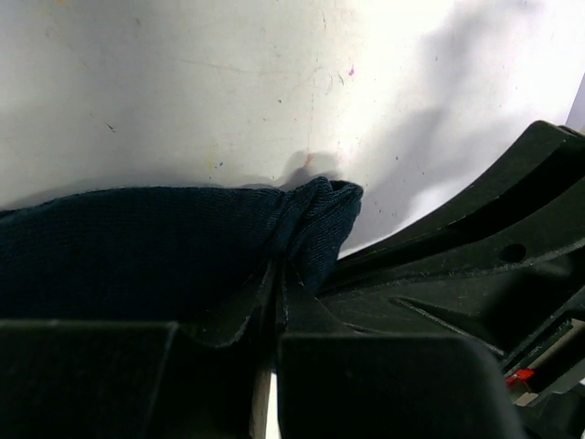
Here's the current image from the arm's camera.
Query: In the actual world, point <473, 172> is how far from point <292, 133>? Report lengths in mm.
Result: 219 mm
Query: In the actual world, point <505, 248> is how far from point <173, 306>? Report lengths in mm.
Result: 116 mm
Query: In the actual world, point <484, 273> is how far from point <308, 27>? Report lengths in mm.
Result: 105 mm
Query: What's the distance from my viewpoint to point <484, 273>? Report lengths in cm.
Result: 12.0 cm
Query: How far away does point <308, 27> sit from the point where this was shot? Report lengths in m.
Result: 0.127 m
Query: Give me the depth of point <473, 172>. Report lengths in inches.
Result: 11.7 in
